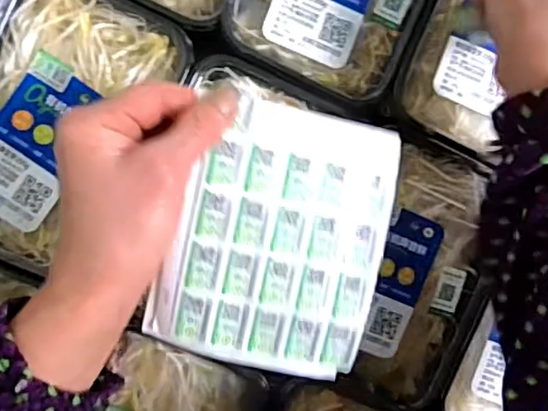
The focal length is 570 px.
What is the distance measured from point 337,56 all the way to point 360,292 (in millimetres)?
165

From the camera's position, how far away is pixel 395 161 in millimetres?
315

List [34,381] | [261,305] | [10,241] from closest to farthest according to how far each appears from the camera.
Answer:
1. [34,381]
2. [261,305]
3. [10,241]

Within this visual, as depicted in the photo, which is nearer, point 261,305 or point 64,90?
point 261,305

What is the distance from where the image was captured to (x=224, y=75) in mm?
381

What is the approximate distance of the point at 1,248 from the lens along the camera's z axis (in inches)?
14.47

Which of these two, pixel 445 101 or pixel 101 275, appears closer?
pixel 101 275

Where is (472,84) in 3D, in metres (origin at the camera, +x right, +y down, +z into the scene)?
(0.135, -0.082, 0.391)

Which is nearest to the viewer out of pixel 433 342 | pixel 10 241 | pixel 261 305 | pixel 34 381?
pixel 34 381

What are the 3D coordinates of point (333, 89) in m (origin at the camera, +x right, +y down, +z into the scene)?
(0.041, -0.079, 0.390)

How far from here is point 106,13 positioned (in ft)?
1.226

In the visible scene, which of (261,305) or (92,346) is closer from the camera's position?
(92,346)

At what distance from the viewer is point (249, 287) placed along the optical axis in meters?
0.308

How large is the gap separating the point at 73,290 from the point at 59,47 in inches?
7.29

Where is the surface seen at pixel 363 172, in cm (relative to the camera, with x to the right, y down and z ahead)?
(4.9, -1.8, 31.2)

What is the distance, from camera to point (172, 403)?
38.9 centimetres

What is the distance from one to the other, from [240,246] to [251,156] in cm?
4.8

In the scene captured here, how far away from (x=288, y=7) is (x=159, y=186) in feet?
0.586

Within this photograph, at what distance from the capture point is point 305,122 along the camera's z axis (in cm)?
30.7

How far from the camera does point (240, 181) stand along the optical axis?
301 mm

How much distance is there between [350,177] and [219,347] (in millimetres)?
116

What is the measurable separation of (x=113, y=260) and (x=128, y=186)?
0.111 ft

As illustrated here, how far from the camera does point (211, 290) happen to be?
308mm
